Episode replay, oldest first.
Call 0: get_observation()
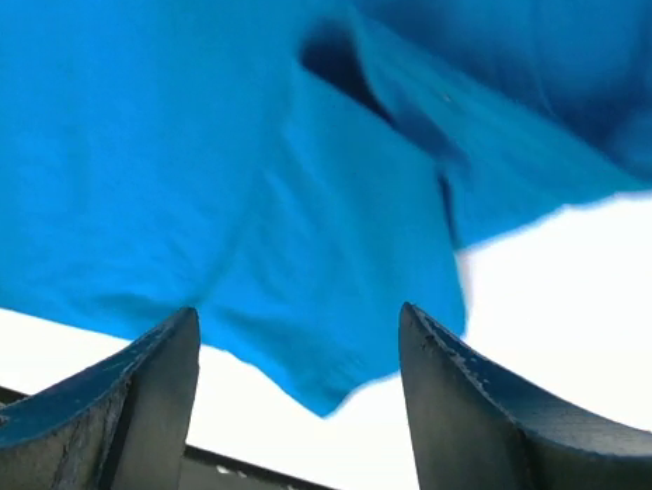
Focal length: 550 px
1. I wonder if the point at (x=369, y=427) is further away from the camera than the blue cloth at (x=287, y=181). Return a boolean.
True
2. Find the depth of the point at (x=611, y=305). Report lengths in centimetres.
24.3
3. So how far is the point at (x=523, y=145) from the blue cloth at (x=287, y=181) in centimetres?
10.1
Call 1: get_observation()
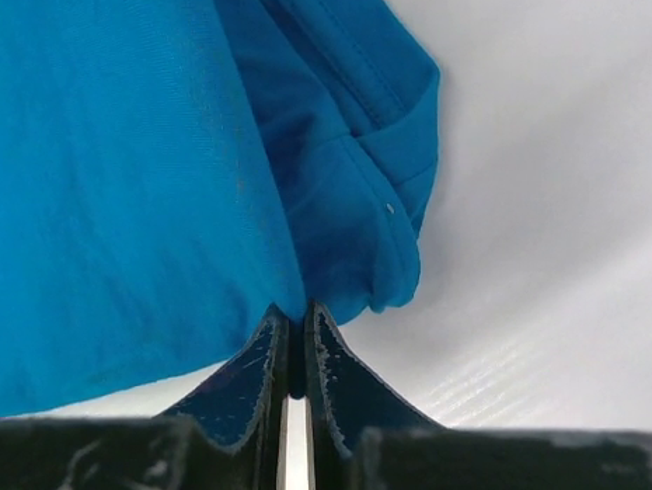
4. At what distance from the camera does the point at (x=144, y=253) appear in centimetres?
18.7
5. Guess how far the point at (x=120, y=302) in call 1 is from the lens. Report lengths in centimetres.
19.6
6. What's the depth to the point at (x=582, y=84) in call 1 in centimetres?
16.2
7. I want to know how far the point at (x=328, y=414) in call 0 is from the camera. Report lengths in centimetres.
30.3
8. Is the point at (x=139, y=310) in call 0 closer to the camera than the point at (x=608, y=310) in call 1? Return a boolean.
False
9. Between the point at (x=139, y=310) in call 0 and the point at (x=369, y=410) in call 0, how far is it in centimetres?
13.9
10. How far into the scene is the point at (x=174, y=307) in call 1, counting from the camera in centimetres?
19.0
